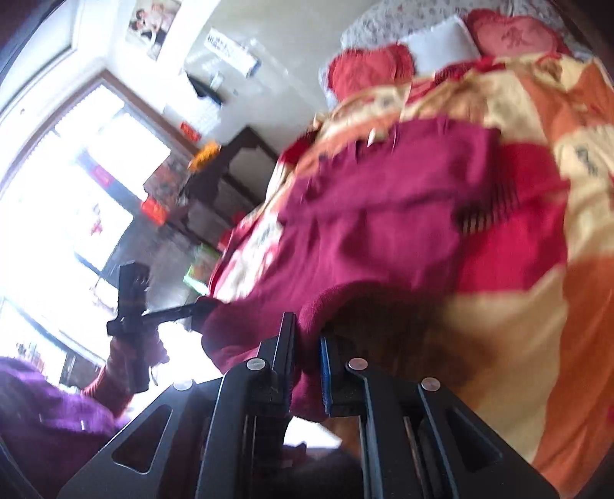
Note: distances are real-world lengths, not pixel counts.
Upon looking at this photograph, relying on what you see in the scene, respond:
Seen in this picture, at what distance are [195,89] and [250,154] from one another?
2.821ft

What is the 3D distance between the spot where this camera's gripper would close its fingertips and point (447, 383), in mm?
124

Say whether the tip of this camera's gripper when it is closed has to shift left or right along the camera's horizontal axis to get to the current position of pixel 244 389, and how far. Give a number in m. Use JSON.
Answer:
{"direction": "left", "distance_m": 0.021}

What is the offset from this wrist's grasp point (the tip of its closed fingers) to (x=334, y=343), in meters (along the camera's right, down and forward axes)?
(0.010, -0.002, -0.038)

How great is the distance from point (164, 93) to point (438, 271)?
275.1 centimetres

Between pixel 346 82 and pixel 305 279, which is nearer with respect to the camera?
pixel 305 279

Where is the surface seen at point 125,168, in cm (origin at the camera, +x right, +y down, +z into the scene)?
(-194.3, -95.4, 182.6)

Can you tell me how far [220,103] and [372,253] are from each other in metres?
2.083

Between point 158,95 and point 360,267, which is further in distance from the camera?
point 158,95

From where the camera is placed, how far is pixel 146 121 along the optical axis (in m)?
1.871

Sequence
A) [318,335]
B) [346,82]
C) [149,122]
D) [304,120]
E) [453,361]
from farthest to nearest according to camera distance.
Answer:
[149,122], [304,120], [346,82], [453,361], [318,335]

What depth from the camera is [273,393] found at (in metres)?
0.067

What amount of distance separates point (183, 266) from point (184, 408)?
101.65 inches

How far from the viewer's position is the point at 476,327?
5.96 inches

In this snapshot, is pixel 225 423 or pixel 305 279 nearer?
pixel 225 423

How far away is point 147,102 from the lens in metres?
1.808

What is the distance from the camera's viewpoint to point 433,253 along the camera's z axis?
0.710ft

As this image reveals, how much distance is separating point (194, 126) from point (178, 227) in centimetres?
109.7

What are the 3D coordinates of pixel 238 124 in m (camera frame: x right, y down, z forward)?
(-0.624, -1.198, 1.827)

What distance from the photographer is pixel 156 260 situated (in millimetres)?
2074

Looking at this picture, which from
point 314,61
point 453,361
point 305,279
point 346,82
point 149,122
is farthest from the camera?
point 149,122

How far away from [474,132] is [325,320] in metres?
0.328

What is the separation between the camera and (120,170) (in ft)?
5.884

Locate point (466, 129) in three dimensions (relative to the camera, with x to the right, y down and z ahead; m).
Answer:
(0.228, -0.185, 0.245)

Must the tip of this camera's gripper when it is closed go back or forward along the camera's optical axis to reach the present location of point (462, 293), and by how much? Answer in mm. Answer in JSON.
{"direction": "forward", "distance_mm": 51}

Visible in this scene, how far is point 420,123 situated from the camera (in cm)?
31.3

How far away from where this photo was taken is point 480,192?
196 mm
